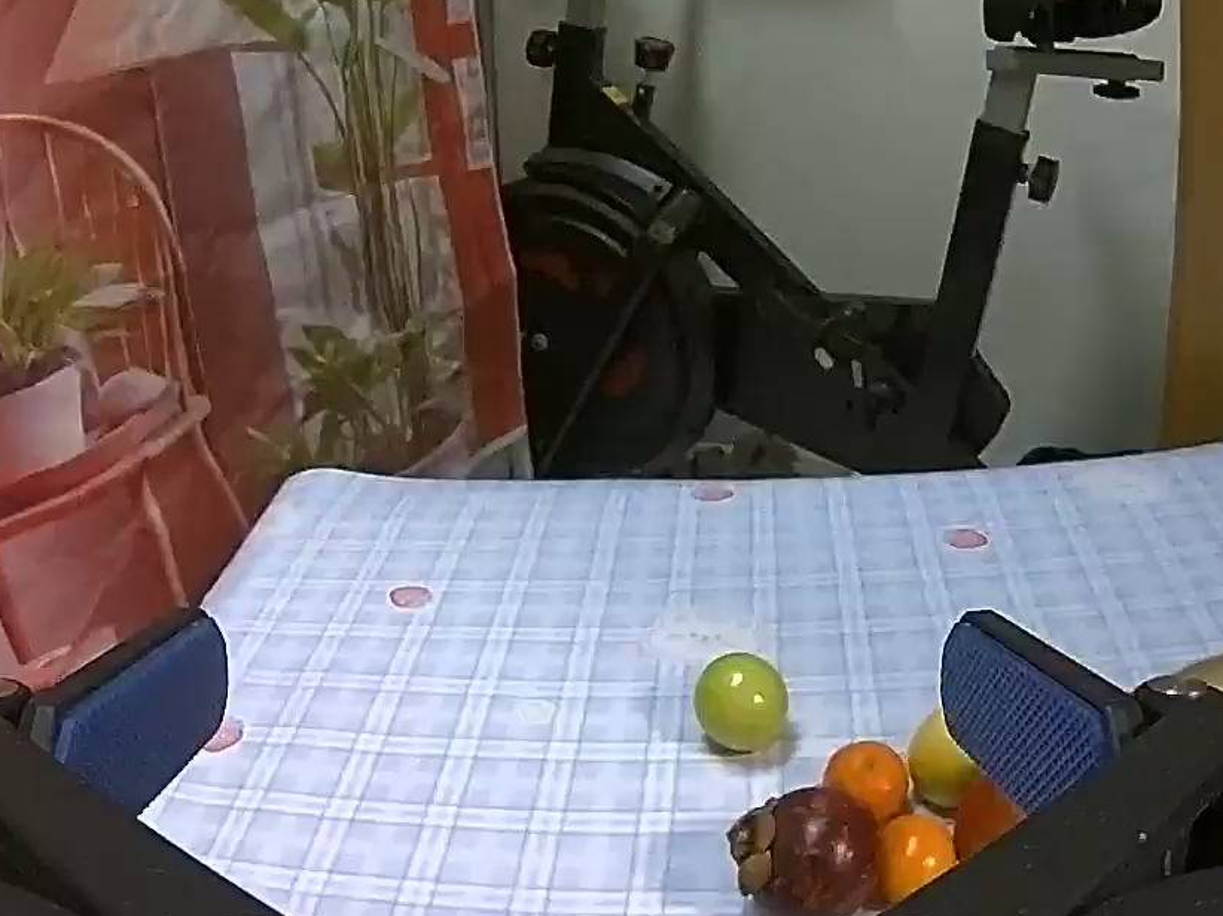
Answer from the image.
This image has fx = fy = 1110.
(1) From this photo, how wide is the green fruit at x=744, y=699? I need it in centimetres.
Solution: Around 4.2 cm.
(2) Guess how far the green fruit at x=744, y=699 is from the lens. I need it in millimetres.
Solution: Around 474 mm.
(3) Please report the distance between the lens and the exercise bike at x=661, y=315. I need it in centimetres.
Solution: Around 145.7 cm.
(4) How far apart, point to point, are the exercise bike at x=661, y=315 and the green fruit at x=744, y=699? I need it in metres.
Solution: Around 1.004 m.
